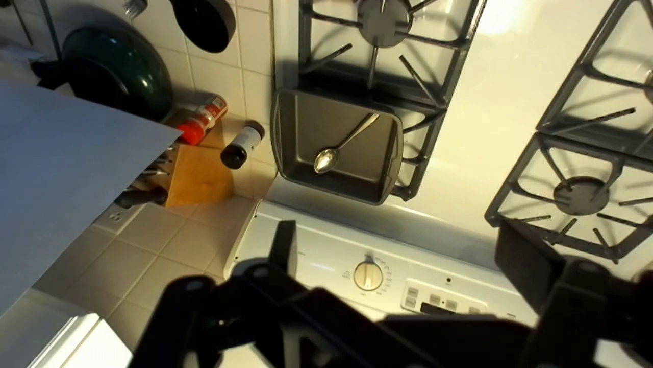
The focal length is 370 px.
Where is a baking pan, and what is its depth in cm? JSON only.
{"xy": [316, 115], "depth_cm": 69.6}
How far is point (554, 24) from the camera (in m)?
0.496
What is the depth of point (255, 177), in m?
0.896
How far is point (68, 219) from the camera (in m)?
0.463
